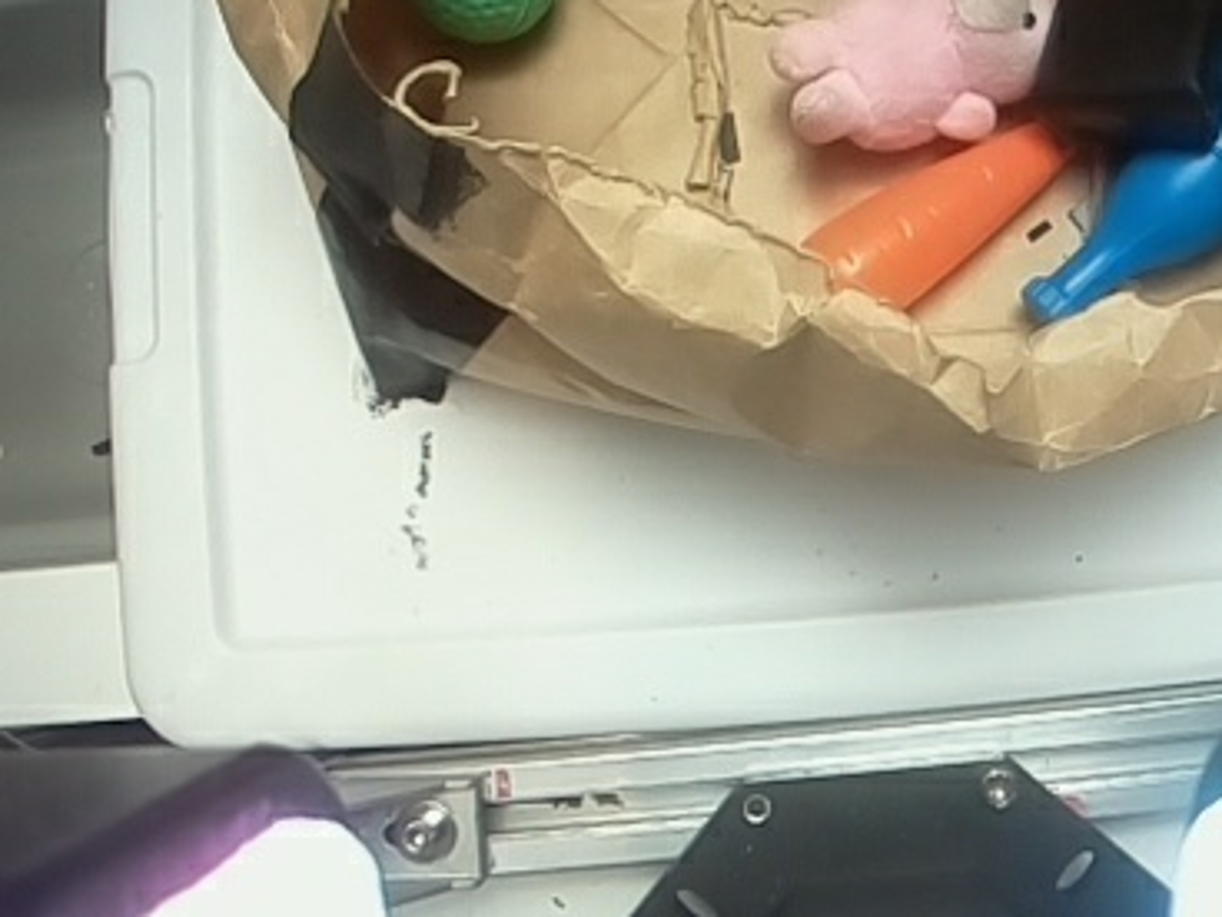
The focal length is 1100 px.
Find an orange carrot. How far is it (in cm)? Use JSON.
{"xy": [921, 227], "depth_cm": 27.8}
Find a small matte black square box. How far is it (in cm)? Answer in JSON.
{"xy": [1143, 28], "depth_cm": 25.9}
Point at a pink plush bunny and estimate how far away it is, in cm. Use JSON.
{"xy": [914, 54], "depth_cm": 27.1}
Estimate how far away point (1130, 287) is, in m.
0.281
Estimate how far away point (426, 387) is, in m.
0.292
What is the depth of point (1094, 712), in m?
0.282
